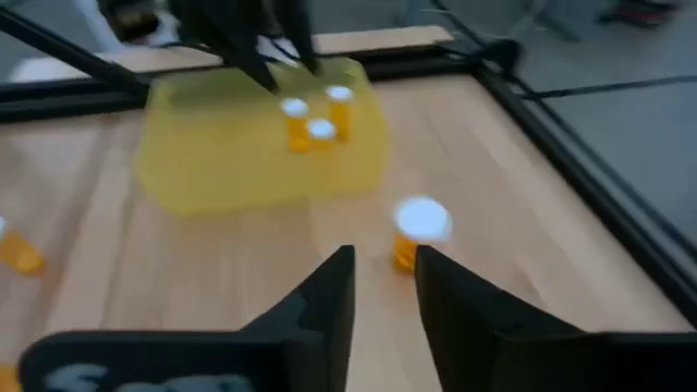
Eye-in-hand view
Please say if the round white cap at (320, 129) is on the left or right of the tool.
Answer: left
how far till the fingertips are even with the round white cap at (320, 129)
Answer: 0.276 metres
